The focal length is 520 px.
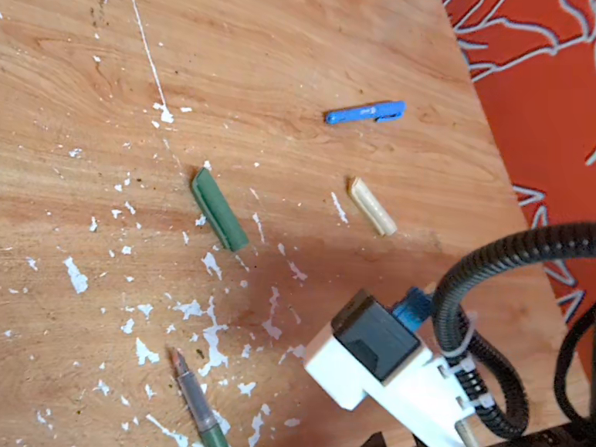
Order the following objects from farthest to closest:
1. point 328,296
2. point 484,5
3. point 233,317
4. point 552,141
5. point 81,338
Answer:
point 484,5 > point 552,141 > point 328,296 > point 233,317 > point 81,338

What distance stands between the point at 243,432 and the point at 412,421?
112mm

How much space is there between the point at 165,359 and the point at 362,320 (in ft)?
0.38

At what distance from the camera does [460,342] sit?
0.26 m

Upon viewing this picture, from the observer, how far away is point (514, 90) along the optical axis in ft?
2.85

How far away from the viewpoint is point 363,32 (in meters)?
0.64

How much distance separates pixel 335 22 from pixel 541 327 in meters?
0.40

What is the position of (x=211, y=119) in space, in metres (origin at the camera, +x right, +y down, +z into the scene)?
(-0.068, -0.074, 0.398)

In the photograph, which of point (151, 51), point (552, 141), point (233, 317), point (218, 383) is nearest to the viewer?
point (218, 383)

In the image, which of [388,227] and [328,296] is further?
[388,227]

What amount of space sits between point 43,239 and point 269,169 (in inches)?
7.95

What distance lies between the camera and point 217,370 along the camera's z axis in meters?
0.31

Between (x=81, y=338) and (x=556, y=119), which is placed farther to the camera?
(x=556, y=119)

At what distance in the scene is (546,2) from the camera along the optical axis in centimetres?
85.1

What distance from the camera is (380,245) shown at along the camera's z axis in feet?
1.61

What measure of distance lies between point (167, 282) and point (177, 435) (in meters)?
0.09

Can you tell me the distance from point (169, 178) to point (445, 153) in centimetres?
40.4

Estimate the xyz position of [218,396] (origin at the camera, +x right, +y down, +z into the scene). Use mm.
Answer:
(-48, 98, 305)

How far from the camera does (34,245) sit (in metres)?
0.26

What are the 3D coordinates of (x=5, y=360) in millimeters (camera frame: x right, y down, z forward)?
(-140, 61, 225)

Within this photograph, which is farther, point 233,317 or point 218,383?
point 233,317

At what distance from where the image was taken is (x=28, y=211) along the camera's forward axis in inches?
10.31

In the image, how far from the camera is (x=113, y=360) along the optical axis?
265mm
